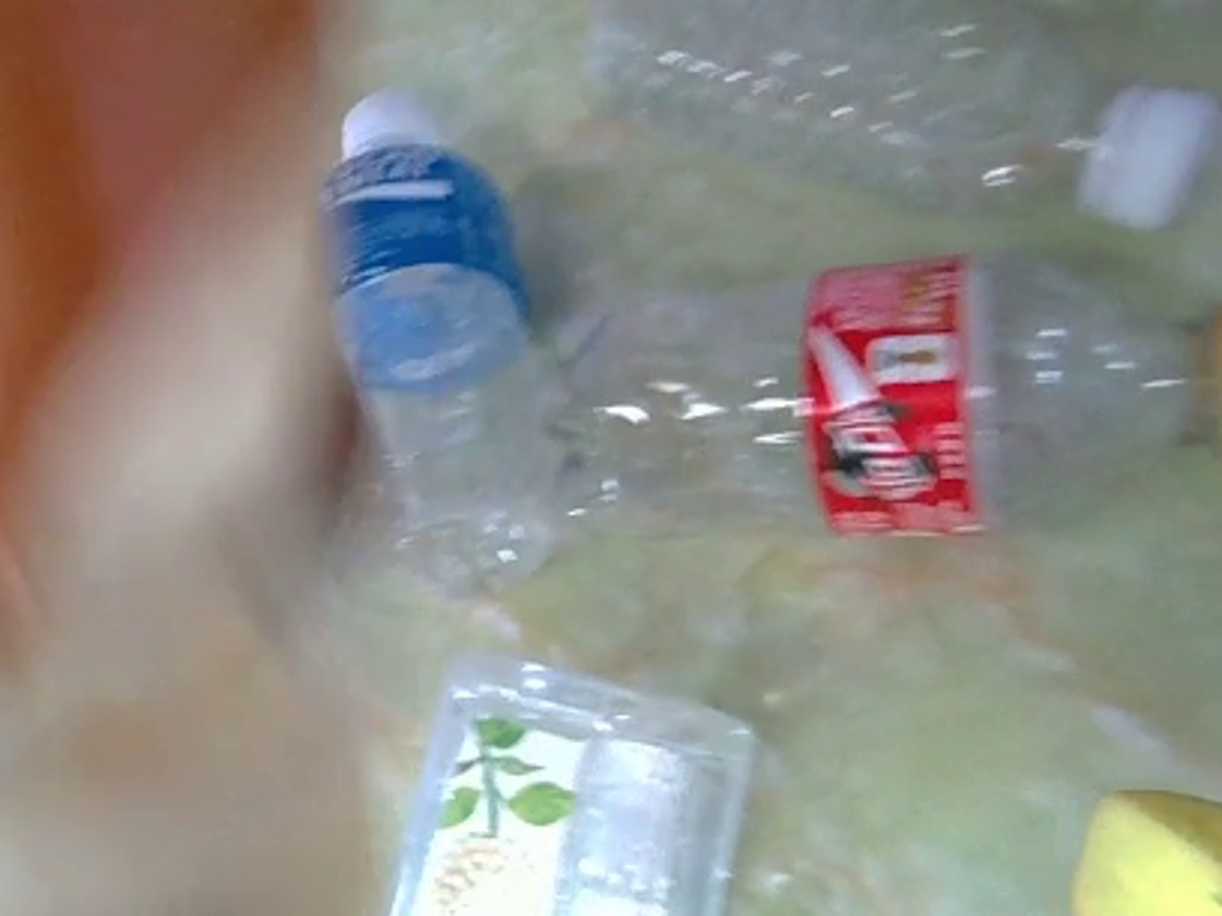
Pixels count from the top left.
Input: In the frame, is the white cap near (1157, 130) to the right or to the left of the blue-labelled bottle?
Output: Right.
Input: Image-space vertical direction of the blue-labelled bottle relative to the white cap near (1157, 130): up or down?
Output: Down.
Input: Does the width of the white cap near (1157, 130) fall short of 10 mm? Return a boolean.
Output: False
